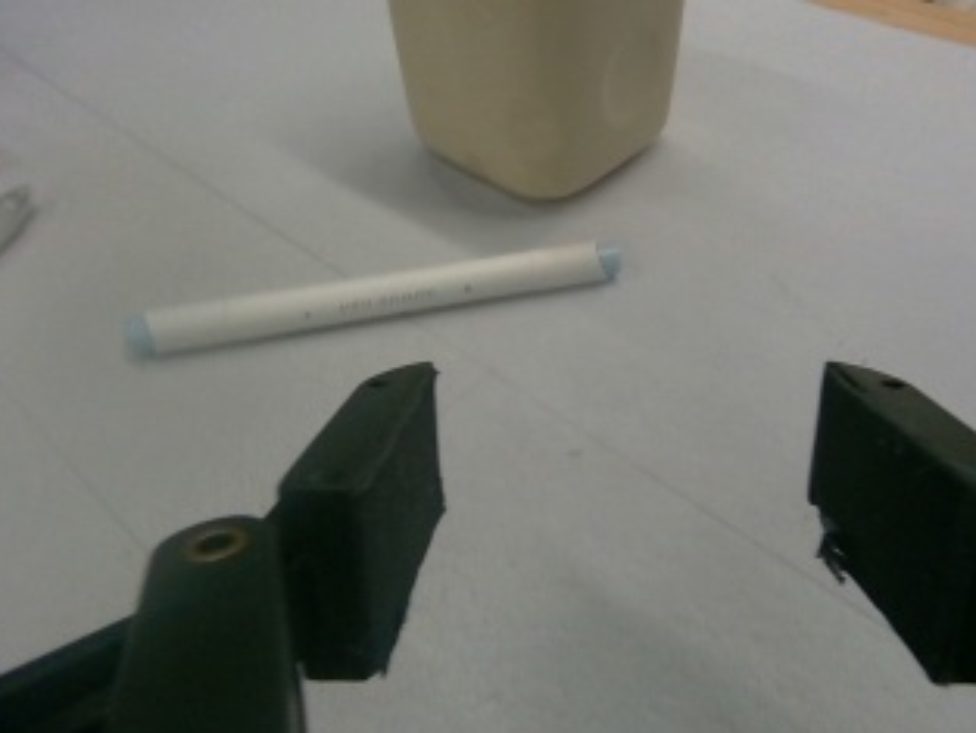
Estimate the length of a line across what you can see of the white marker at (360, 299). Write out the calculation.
Physical span ~ 14.8 cm
Endpoints: (130, 336), (619, 259)
Span in the image = sqrt((619 - 130)**2 + (336 - 259)**2) = 495 px
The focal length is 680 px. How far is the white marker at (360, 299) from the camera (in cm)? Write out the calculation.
Depth = focal length * physical span / span in the image = 680 * 14.8 / 495 = 20.3 cm
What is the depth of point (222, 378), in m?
0.19
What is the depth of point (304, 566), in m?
0.07
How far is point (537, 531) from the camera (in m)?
0.16
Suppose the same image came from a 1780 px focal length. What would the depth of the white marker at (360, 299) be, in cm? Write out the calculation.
Depth = focal length * physical span / span in the image = 1780 * 14.8 / 495 = 53.2 cm
